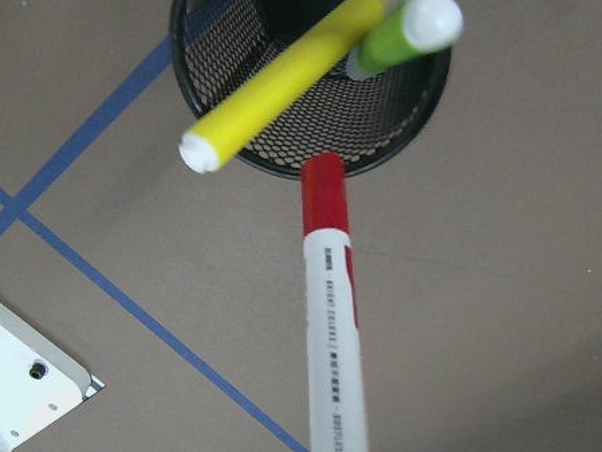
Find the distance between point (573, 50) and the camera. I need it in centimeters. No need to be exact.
27 cm.

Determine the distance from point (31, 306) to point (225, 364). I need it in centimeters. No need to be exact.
Around 14 cm.

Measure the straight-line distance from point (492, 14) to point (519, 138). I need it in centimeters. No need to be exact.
Somewhere around 6 cm.

